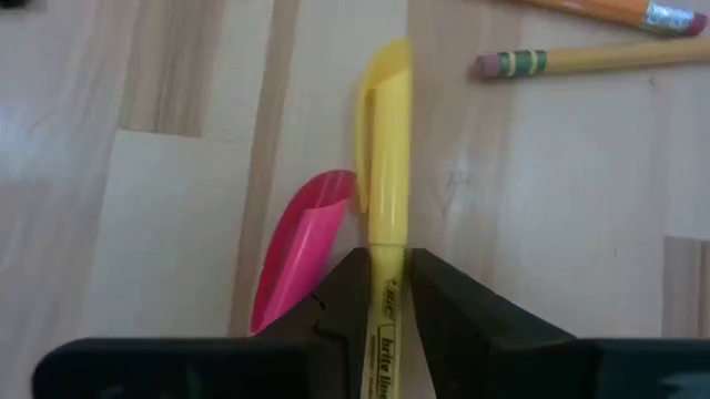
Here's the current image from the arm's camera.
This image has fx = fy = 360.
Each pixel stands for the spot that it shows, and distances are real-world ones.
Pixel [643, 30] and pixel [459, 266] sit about 9 cm from each other.
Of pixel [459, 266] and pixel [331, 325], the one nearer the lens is pixel [331, 325].
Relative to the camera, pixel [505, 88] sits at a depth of 11 cm.
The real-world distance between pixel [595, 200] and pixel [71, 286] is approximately 15 cm.
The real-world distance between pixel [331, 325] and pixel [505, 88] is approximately 9 cm.
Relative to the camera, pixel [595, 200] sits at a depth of 10 cm.
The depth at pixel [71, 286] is 10 cm.
